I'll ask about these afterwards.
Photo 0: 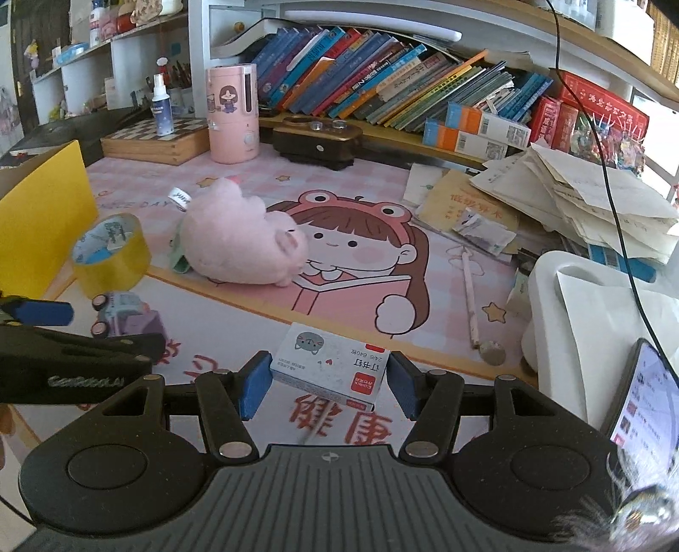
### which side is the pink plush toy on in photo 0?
left

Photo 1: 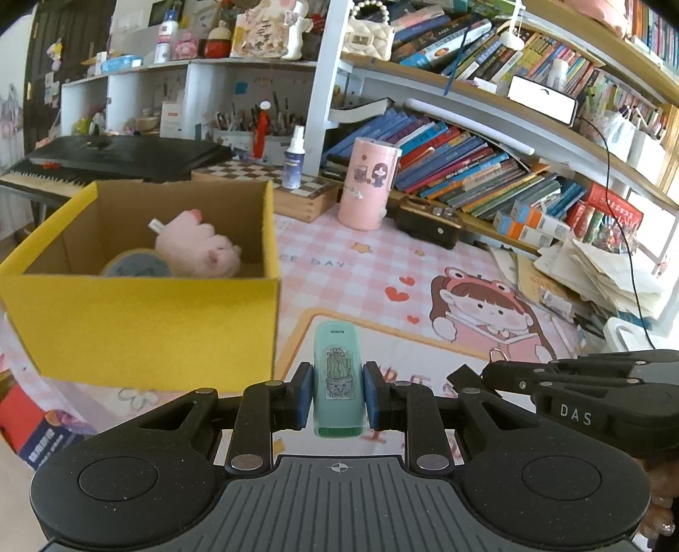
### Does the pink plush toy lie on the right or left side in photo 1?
left

